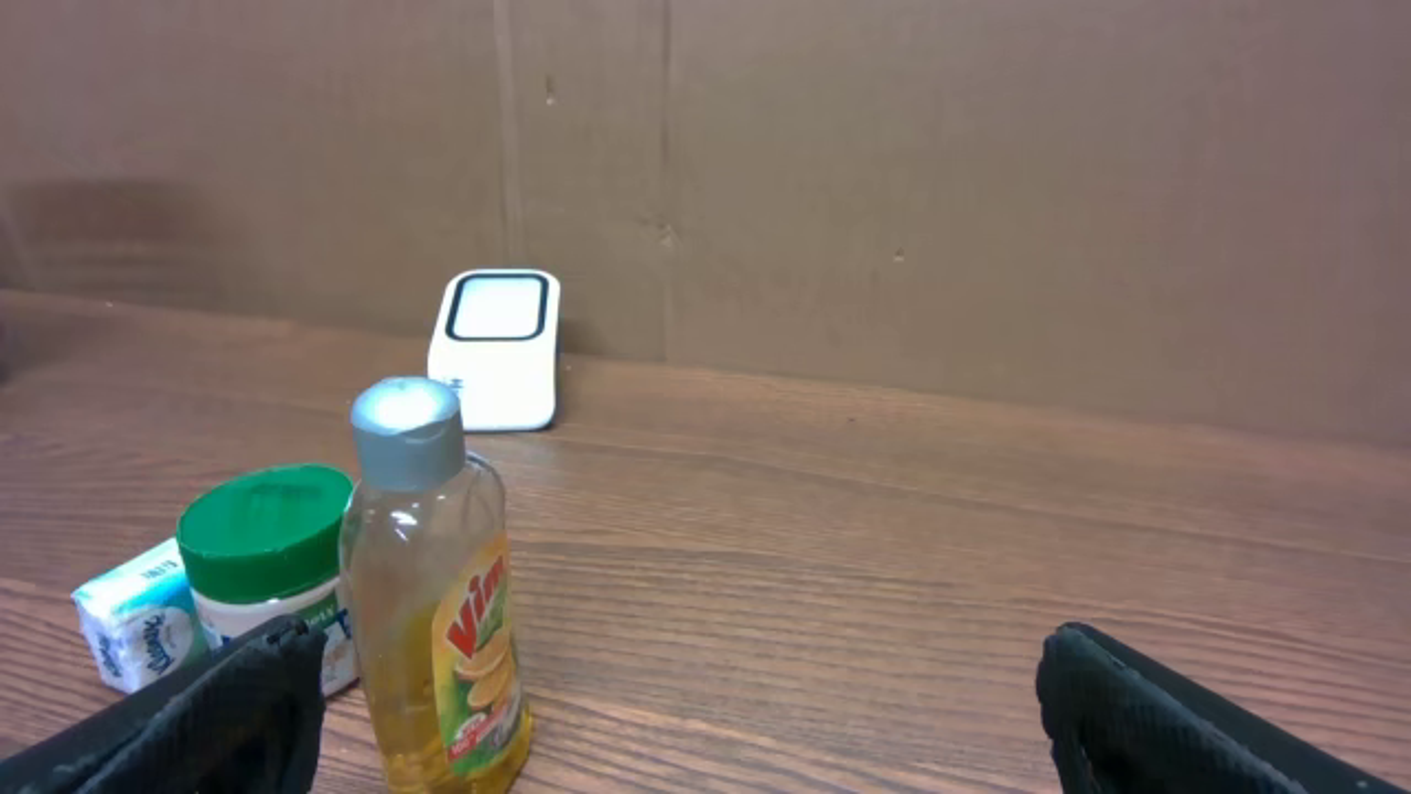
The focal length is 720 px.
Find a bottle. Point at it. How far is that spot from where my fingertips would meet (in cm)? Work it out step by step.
Where the fingertips would meet: pixel (697, 657), depth ≈ 9.5 cm
Bottle: pixel (424, 552), depth ≈ 21.5 cm
Forward = object depth − fingertip depth = 21.5 − 9.5 = 12.0 cm
Right of the fingertips ≈ -8.3 cm
Down from the fingertips ≈ 1.3 cm
Total distance = √(forward² + right² + down²) = √(12.0² + (-8.3)² + 1.3²) = 14.6 cm
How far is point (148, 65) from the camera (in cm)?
65.9
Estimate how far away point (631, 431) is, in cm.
53.5
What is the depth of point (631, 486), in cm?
46.8
